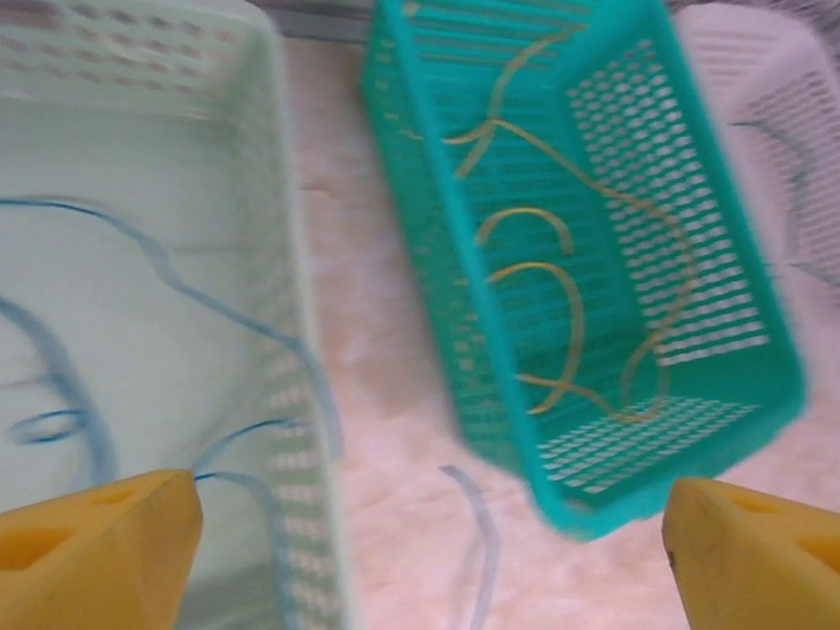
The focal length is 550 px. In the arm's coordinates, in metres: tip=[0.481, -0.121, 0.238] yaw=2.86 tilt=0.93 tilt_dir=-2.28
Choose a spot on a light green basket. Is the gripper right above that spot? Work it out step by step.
Light green basket: pixel (140, 97)
Going straight down, the gripper lands at: (218, 501)
Offset right in the picture ≈ -0.073 m
Offset up in the picture ≈ 0.206 m
Picture right, in the arm's axes = (cos(yaw), sin(yaw)) = (cos(2.86), sin(2.86)) = (-0.961, 0.278)
Picture up, in the arm's axes = (-sin(yaw), cos(yaw)) = (-0.278, -0.961)
Move = offset right * picture right + offset up * picture up = -0.073 * (-0.961, 0.278) + 0.206 * (-0.278, -0.961) = (0.013, -0.218) m
Goal = tip + move = (0.481, -0.121) + (0.013, -0.218) = (0.494, -0.339) m
Length of the move = sqrt(0.013^2 + (-0.218)^2) = 0.218 m
Lined up (within 0.02 m)? 0.218 >= 0.02, so no
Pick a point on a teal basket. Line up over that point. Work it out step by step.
Teal basket: pixel (608, 96)
Going straight down, the gripper lands at: (218, 501)
Offset right in the picture ≈ 0.254 m
Offset up in the picture ≈ 0.320 m
Picture right, in the arm's axes = (cos(yaw), sin(yaw)) = (cos(2.86), sin(2.86)) = (-0.961, 0.278)
Picture up, in the arm's axes = (-sin(yaw), cos(yaw)) = (-0.278, -0.961)
Move = offset right * picture right + offset up * picture up = 0.254 * (-0.961, 0.278) + 0.320 * (-0.278, -0.961) = (-0.333, -0.237) m
Goal = tip + move = (0.481, -0.121) + (-0.333, -0.237) = (0.148, -0.358) m
Length of the move = sqrt((-0.333)^2 + (-0.237)^2) = 0.409 m
Lined up to begin with (within 0.02 m)? 0.409 >= 0.02, so no
